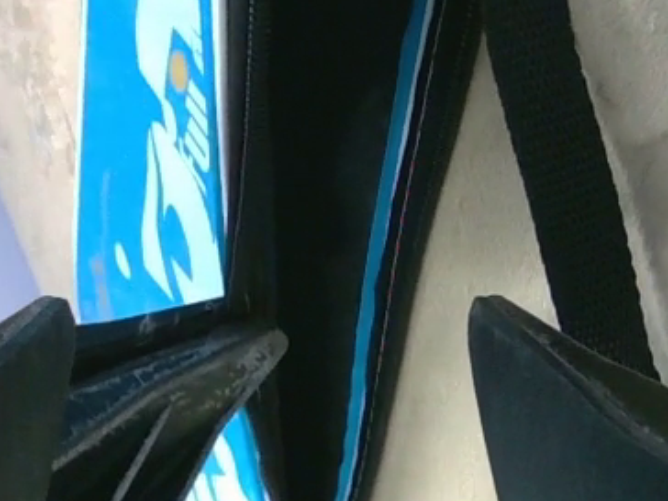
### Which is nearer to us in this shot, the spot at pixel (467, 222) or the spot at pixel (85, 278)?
The spot at pixel (467, 222).

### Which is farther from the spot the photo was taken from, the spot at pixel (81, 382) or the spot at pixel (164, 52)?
The spot at pixel (164, 52).

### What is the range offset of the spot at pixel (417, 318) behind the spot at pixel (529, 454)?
~11.2 centimeters.

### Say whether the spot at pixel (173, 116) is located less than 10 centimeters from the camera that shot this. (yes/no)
No.

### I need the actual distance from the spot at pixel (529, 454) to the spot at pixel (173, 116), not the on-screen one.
~15.7 centimeters.

